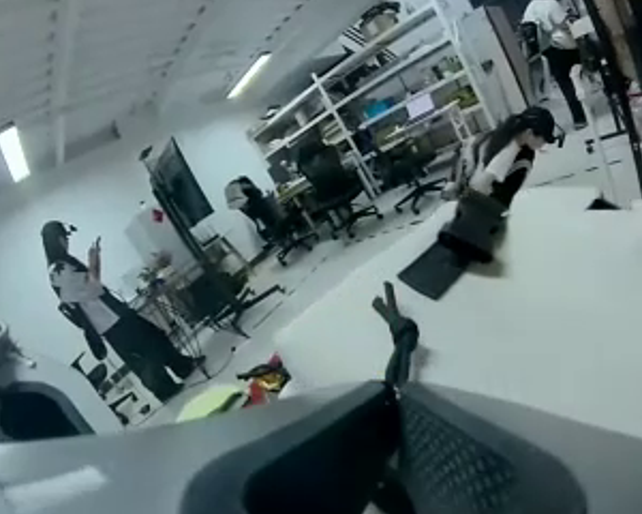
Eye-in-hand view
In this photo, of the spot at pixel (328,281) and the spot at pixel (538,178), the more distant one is the spot at pixel (328,281).
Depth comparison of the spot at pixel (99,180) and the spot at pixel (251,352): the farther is the spot at pixel (99,180).
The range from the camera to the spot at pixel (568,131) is 2.43 m.
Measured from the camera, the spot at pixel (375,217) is 3.69 m away.
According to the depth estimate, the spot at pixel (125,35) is 2.56 m from the camera.
